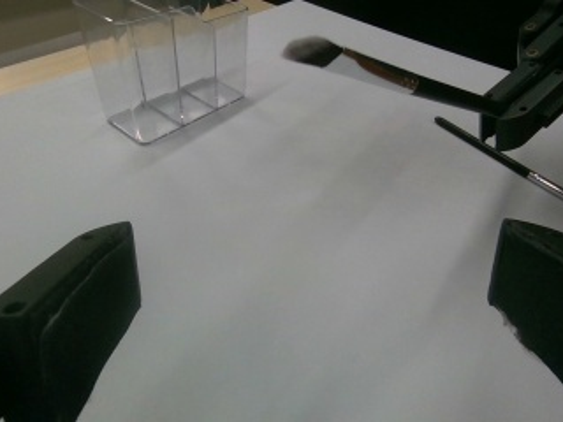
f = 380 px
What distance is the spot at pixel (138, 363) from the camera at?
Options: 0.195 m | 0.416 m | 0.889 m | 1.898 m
0.195 m
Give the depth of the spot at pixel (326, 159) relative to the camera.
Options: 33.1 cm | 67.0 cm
33.1 cm
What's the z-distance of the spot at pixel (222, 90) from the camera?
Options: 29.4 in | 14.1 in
14.1 in
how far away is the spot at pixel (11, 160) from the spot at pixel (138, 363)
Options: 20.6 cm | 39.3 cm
20.6 cm
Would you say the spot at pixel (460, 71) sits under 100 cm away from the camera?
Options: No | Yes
Yes
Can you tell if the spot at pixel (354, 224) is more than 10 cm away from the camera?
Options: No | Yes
Yes
